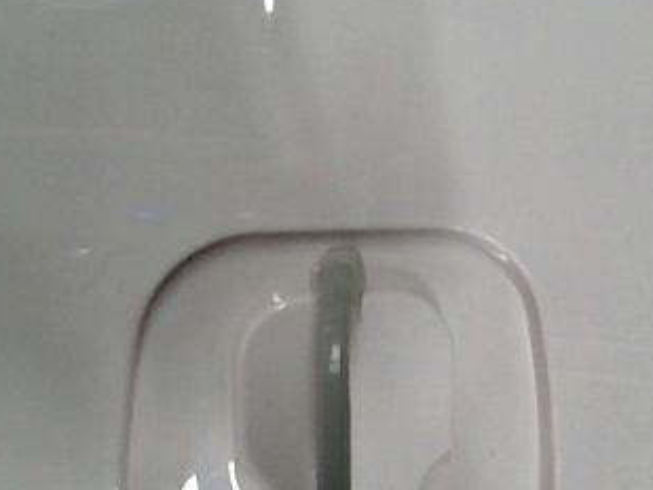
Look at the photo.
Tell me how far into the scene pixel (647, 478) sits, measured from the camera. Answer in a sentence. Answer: Pixel (647, 478) lies at roughly 18.9 cm from the camera.
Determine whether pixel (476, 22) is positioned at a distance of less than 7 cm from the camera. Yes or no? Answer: no
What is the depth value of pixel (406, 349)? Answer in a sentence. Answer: Pixel (406, 349) sits 18.3 cm from the camera.
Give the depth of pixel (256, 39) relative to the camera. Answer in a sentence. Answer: The distance from the camera to pixel (256, 39) comes out to 17.0 cm.
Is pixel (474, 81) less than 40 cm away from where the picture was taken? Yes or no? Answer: yes
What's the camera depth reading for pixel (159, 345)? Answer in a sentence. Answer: Measured from the camera, pixel (159, 345) is 17.6 cm away.
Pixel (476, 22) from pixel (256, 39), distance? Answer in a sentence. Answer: The direct distance between pixel (476, 22) and pixel (256, 39) works out to 4.7 cm.
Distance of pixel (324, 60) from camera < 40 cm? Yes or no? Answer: yes
